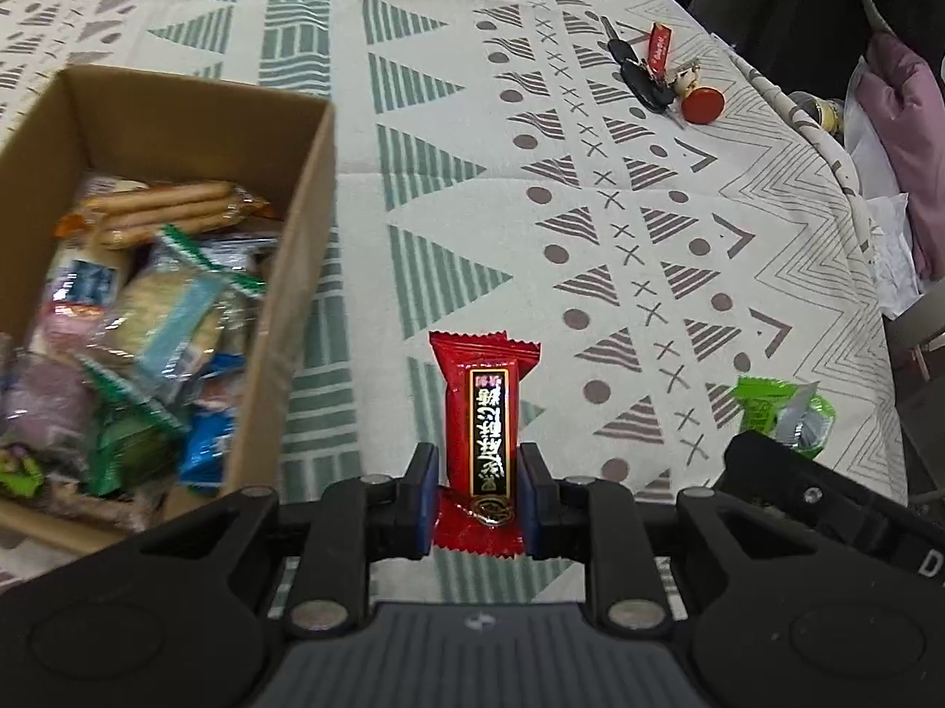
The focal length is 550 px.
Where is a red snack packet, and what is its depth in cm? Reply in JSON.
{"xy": [485, 367], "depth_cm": 15.8}
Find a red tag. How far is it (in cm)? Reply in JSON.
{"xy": [660, 35], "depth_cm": 48.0}
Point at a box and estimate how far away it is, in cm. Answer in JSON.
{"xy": [133, 124], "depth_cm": 22.5}
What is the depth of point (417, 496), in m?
0.106
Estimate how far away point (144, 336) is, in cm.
19.0
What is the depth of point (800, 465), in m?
0.124
